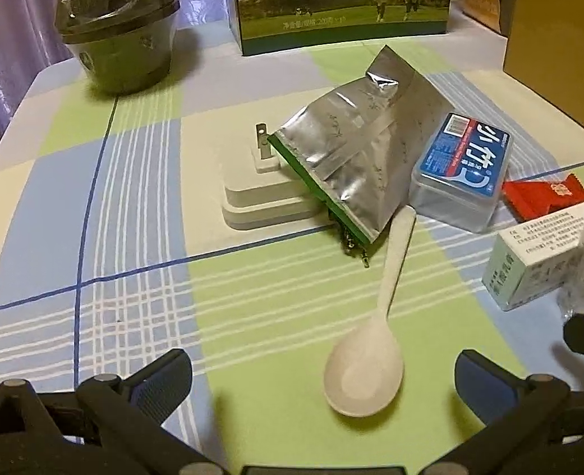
[request] I need to know: is the silver foil pouch near (361, 159) nearer the camera than the dark wrapped bowl near (119, 13) is? Answer yes or no.
[reply] yes
[request] Estimate the distance from the camera to the white plug adapter near (260, 193). In cm, please. Just the number.
[reply] 24.4
[request] Please report the distance between the lens and the checked tablecloth near (119, 255). In cm, please. Just the number.
[reply] 25.0
[request] Can you tell how far the blue label near (464, 170) is from the camera in cm? Just the number.
[reply] 23.9
[request] Could you work out the distance between the checked tablecloth near (119, 255) and the silver foil pouch near (361, 159) in cm? Just the number.
[reply] 15.9
[request] Give me the range from the camera to the white plastic spoon near (367, 339). In cm, please. Just the number.
[reply] 19.2
[request] Tell me how much more distant the point at (326, 31) is than the red sachet near (548, 196). In cm, please. Just the number.
[reply] 21.4
